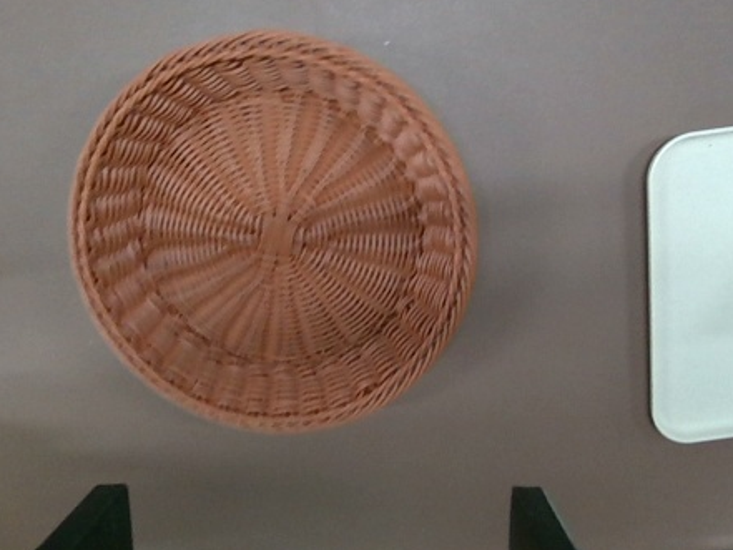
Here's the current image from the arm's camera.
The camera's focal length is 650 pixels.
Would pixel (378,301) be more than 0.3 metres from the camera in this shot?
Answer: yes
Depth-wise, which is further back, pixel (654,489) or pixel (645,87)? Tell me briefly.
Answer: It's pixel (654,489).
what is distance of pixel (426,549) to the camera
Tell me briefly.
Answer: Around 0.598 metres.
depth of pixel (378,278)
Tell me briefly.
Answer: 0.516 metres or so.
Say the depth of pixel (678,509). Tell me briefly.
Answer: Somewhere near 0.582 metres.
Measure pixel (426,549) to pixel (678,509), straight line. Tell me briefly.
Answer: About 0.236 metres apart.
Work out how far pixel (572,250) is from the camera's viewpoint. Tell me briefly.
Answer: About 0.518 metres from the camera.
